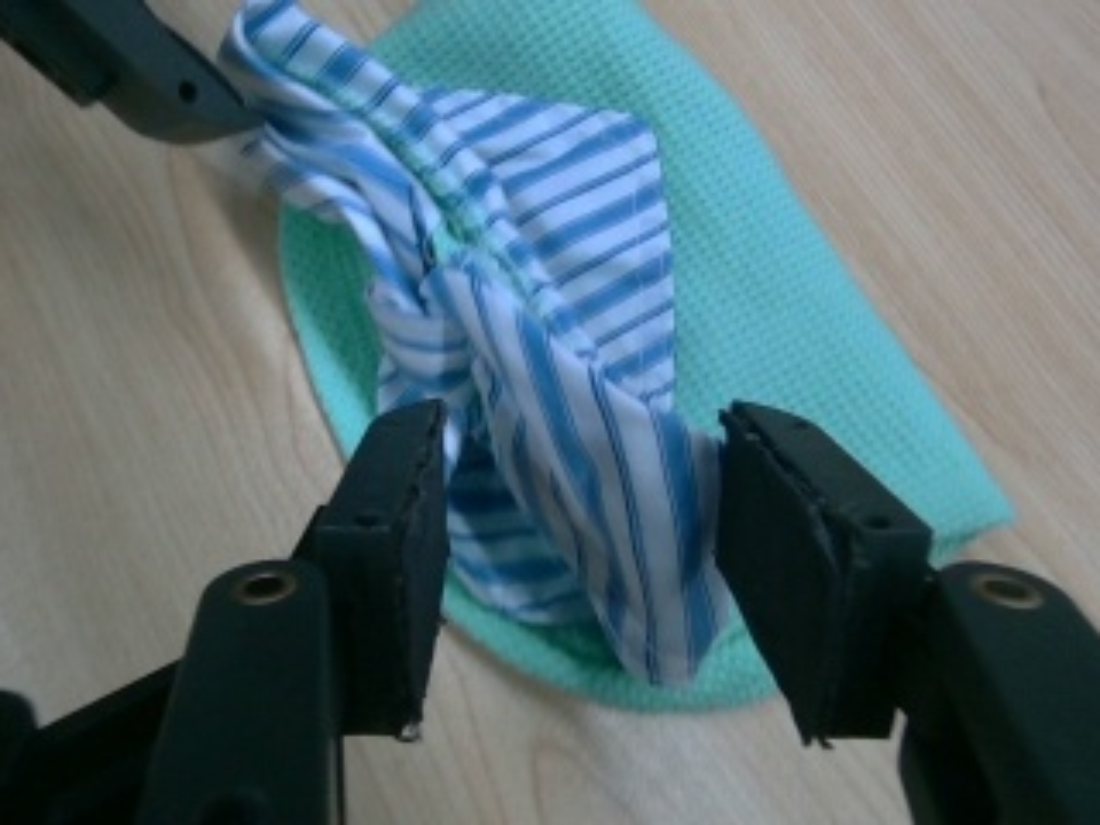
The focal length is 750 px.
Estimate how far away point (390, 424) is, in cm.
9.4
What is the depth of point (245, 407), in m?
0.157
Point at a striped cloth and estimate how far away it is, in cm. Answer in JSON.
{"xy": [493, 190], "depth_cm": 14.3}
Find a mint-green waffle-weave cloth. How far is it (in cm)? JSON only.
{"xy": [788, 345], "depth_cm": 16.4}
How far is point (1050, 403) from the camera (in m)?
0.184
